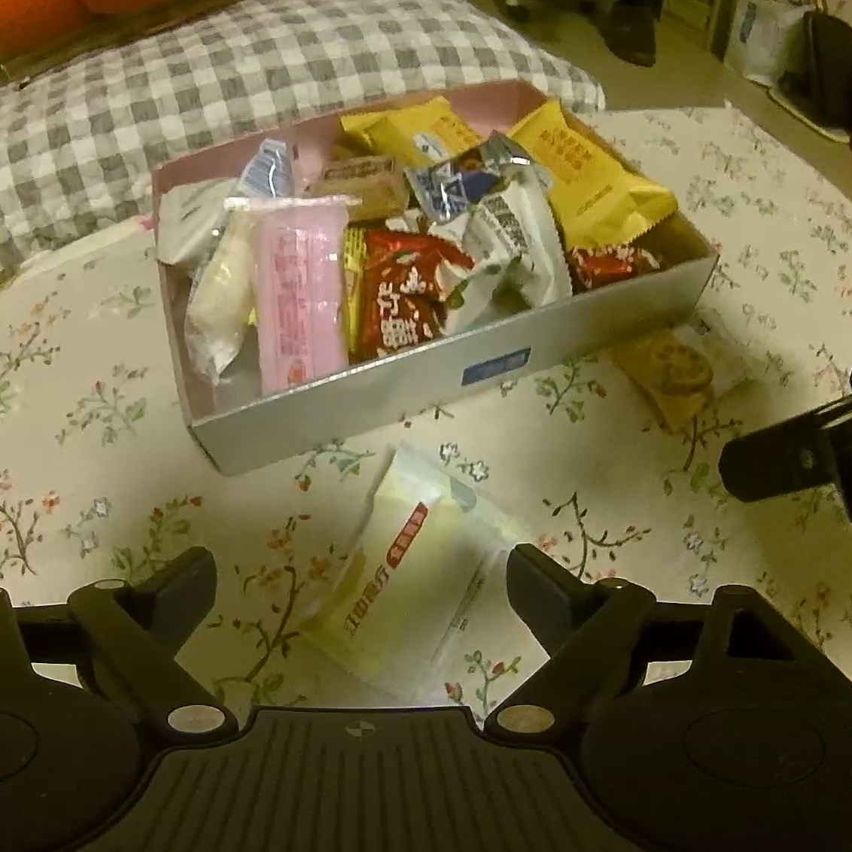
Which way would a fan aimed from the small orange-printed packet at (601,203) at the pale yellow-white packet at (430,543) push the air, left or right as seen by the camera?
Left
With x counting up from the image's left edge, would assigning the pale yellow-white packet at (430,543)'s x to the small orange-printed packet at (601,203) by mistake give an x that is too small or too large?
Too small
